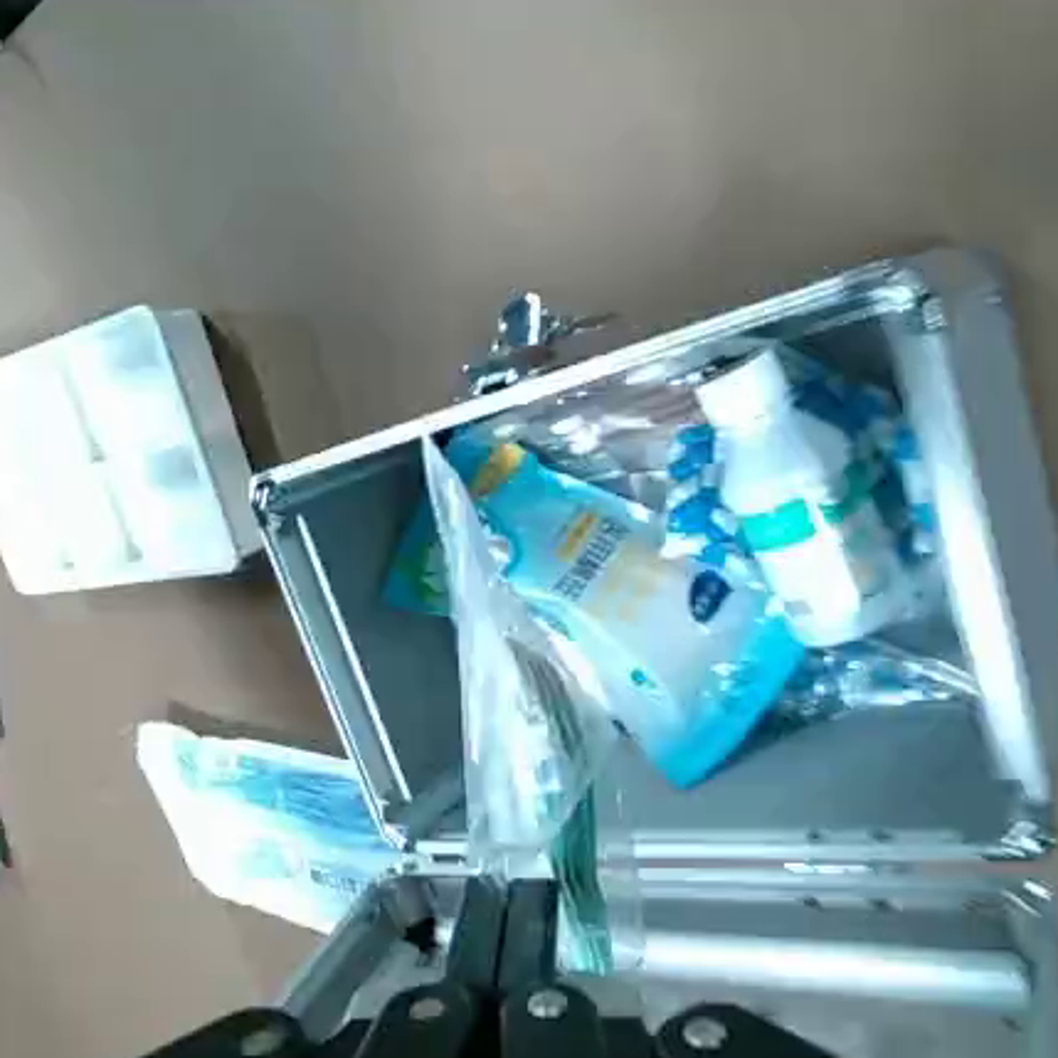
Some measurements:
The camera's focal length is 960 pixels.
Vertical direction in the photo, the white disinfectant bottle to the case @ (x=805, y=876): down.
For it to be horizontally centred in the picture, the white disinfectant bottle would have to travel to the left.
